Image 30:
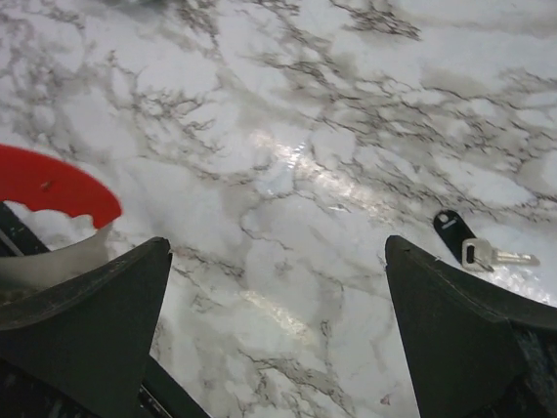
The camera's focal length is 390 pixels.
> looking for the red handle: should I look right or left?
left
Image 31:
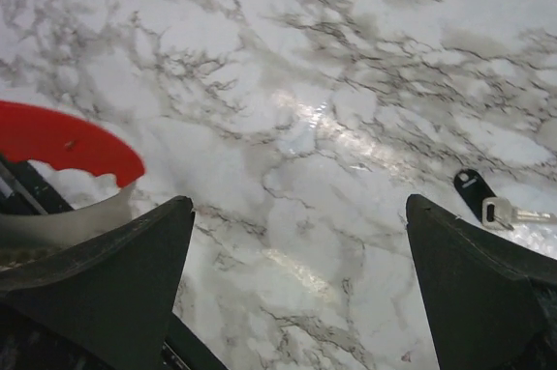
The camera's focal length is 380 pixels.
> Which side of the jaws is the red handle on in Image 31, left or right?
left
